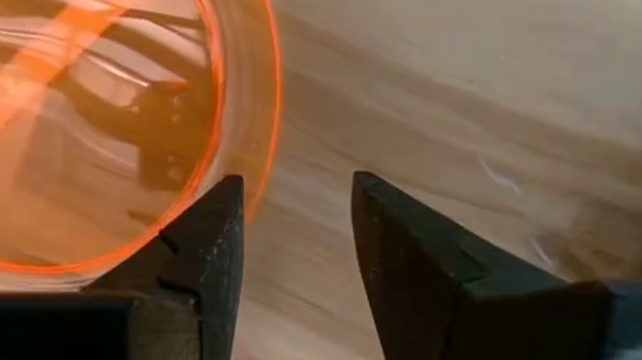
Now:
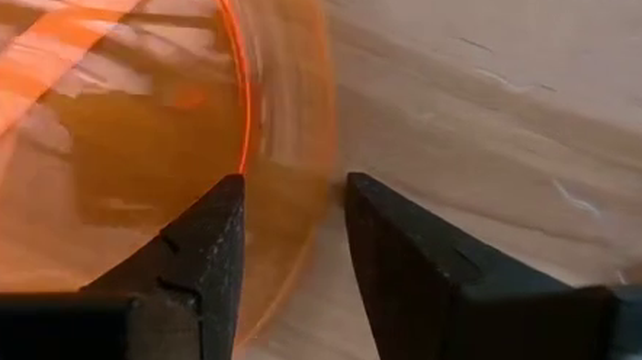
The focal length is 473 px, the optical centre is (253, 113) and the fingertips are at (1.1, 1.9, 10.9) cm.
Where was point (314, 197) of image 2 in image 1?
[265, 159]
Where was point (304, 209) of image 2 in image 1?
[257, 169]
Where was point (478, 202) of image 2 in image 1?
[417, 176]
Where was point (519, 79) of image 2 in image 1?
[445, 72]
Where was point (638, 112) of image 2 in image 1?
[551, 106]
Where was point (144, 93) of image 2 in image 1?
[136, 79]
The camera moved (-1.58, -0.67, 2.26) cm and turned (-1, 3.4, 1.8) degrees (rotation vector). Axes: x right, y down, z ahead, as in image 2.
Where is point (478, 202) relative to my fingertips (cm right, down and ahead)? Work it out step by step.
Same point in image 1: (417, 176)
Lens distortion: small
Corrected for the turn = (417, 176) rotated by (1, -3.4, -1.8) degrees = (388, 162)
Disparity in x = 388 - 478 = -90 px
Pixels from centre = 388 - 253 = 135 px
Depth = (focal length * move right - pixels from centre * move ahead) / disparity = (473 * (-1.58) - 135 * 2.26) / (-90) = (-747.34 - 305.1) / (-90) = -1052.44 / (-90) = 11.7 cm
Right of the camera = (x - centre x) * depth / focal length = (478 - 253) * 11.7 / 473 = 5.6 cm
Down from the camera = (y - centre y) * depth / focal length = (202 - 113) * 11.7 / 473 = 2.2 cm
From the fingertips = (right, down, depth) - fingertips = (5.6, 2.2, 11.7) - (1.1, 1.9, 10.9) = (4.5, 0.3, 0.8) cm
Between the fingers? maybe
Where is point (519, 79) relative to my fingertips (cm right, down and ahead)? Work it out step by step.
Same point in image 1: (445, 72)
Lens distortion: small
Corrected for the turn = (445, 72) rotated by (1, -3.4, -1.8) degrees = (412, 59)
Disparity in x = 412 - 519 = -107 px
Pixels from centre = 412 - 253 = 159 px
Depth = (focal length * move right - pixels from centre * move ahead) / disparity = (473 * (-1.58) - 159 * 2.26) / (-107) = (-747.34 - 359.34) / (-107) = -1106.68 / (-107) = 10.3 cm
Right of the camera = (x - centre x) * depth / focal length = (519 - 253) * 10.3 / 473 = 5.8 cm
Down from the camera = (y - centre y) * depth / focal length = (79 - 113) * 10.3 / 473 = -0.7 cm
From the fingertips = (right, down, depth) - fingertips = (5.8, -0.7, 10.3) - (1.1, 1.9, 10.9) = (4.7, -2.6, -0.6) cm
Between the fingers? no
